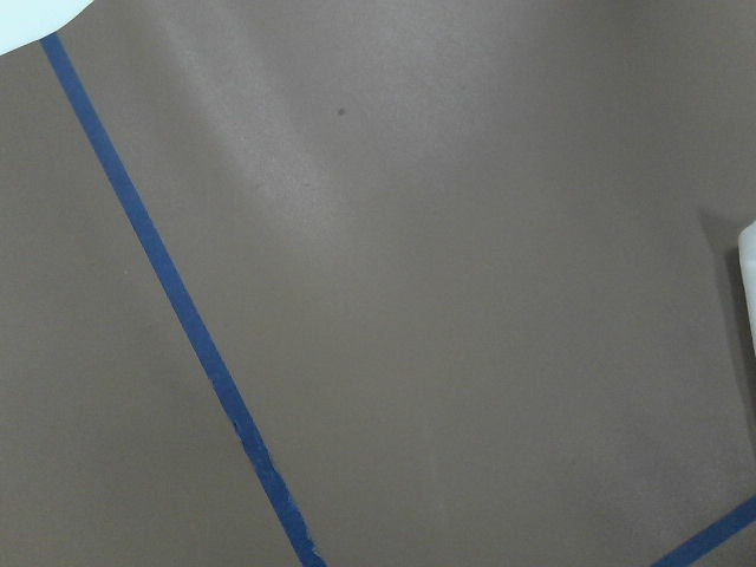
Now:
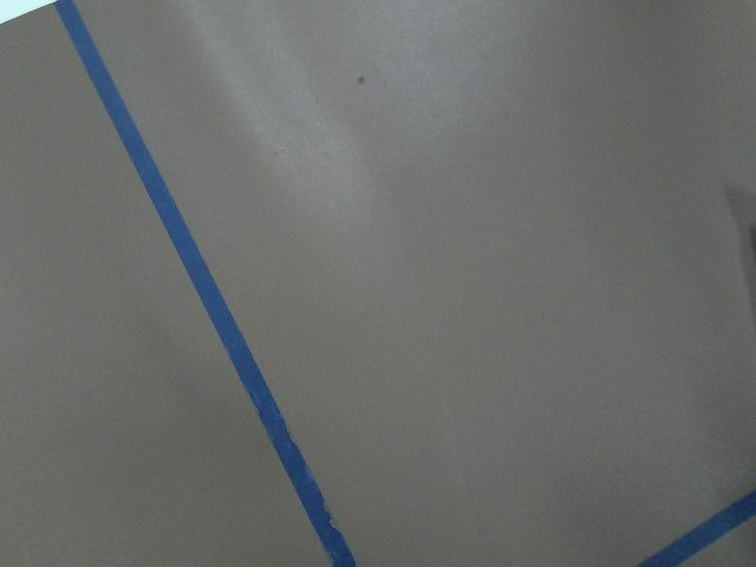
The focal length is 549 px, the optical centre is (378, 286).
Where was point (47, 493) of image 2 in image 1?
[33, 524]
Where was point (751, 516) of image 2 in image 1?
[729, 538]
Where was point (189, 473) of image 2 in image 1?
[173, 502]
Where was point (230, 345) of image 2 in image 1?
[213, 375]
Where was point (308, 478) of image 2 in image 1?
[291, 506]
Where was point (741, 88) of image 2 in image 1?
[713, 113]
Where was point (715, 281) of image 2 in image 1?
[690, 305]
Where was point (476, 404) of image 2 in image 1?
[456, 430]
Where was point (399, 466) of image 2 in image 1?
[381, 492]
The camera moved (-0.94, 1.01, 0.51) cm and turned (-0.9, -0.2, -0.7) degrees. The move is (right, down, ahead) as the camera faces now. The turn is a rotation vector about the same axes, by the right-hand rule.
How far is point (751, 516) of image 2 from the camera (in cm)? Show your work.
Match in image 1: (729, 538)
Lens distortion: small
With the camera's turn undone = (729, 538) rotated by (0.9, 0.2, 0.7) degrees = (726, 532)
Disparity in x = 726 - 751 = -25 px
Pixels from centre = 726 - 378 = 348 px
Depth = (focal length * move right - pixels from centre * move ahead) / disparity = (549 * (-0.94) - 348 * 0.51) / (-25) = (-516.06 - 177.48) / (-25) = -693.54 / (-25) = 27.7 cm
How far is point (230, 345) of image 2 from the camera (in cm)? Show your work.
Match in image 1: (213, 375)
Lens distortion: small
With the camera's turn undone = (213, 375) rotated by (0.9, 0.2, 0.7) degrees = (214, 364)
Disparity in y = 364 - 345 = 19 px
Pixels from centre = 364 - 286 = 78 px
Depth = (focal length * move down - pixels from centre * move ahead) / disparity = (549 * 1.01 - 78 * 0.51) / 19 = (554.49 - 39.78) / 19 = 514.71 / 19 = 27.1 cm
